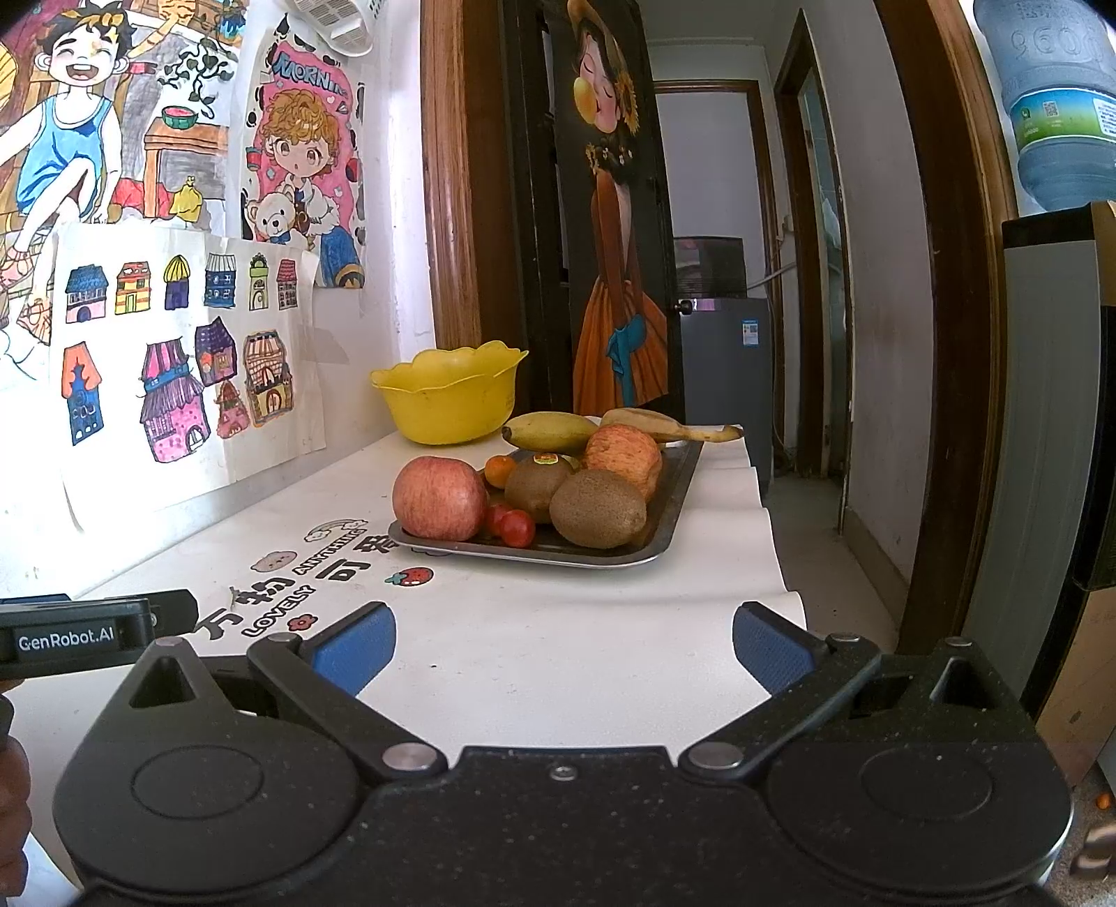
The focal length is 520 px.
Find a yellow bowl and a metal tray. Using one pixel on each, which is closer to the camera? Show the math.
Yellow bowl: at (450, 404), depth ≈ 63.3 cm
Metal tray: at (614, 557), depth ≈ 30.4 cm
Comparison: 30.4 < 63.3
Closer: metal tray
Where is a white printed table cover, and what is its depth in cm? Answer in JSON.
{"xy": [559, 628], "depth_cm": 26.0}
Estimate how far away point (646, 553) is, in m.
0.307
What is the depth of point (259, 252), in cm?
47.7
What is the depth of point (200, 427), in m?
0.415
